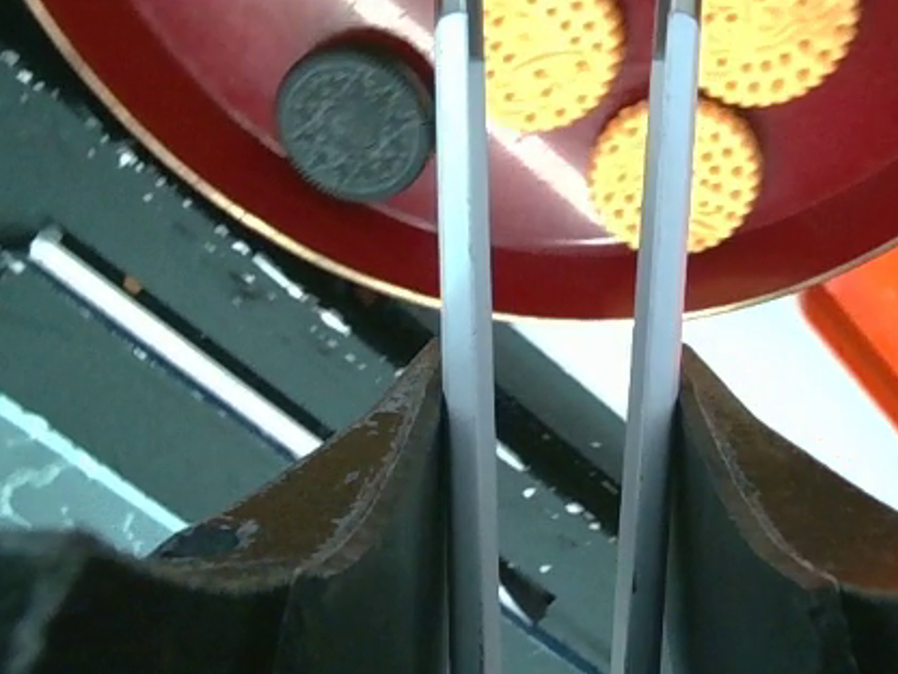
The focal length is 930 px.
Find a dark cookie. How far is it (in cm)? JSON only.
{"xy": [357, 130], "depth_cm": 26.1}
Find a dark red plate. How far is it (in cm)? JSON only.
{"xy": [184, 27], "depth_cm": 26.5}
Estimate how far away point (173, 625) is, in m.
0.036
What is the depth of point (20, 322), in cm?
31.8
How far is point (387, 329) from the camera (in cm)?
32.1
